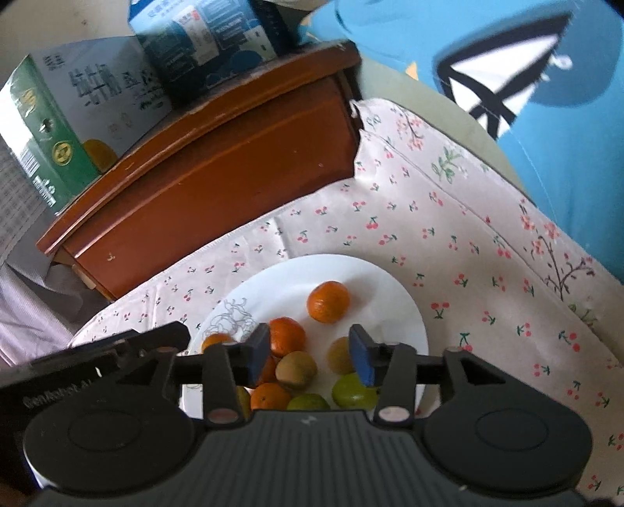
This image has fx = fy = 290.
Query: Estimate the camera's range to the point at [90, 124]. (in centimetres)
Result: 24.3 cm
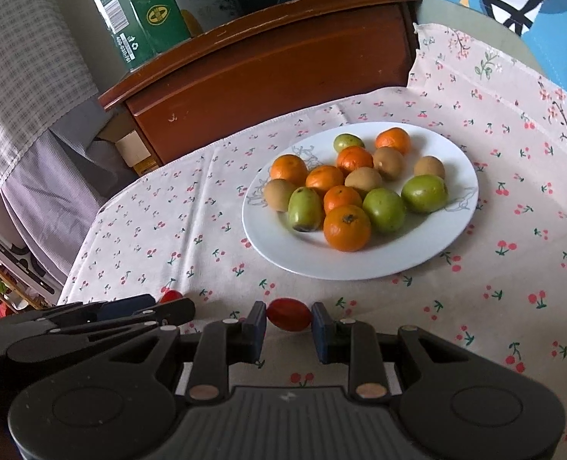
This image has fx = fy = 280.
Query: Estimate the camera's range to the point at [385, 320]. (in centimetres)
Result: 15.0 cm
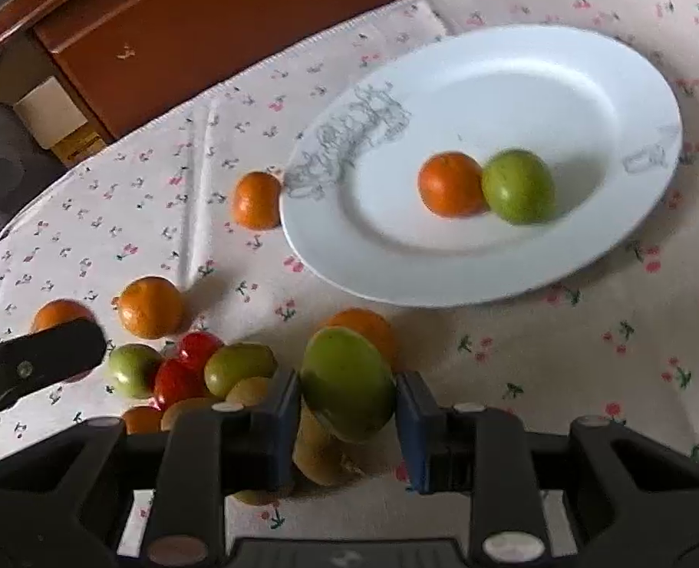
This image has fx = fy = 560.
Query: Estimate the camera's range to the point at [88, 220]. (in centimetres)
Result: 40.3 cm
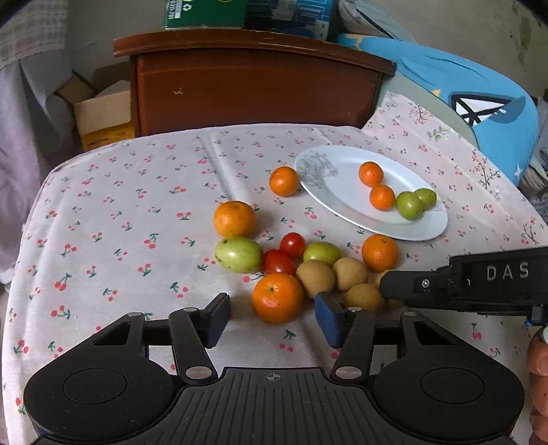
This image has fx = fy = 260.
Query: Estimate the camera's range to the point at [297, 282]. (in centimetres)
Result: 15.8 cm
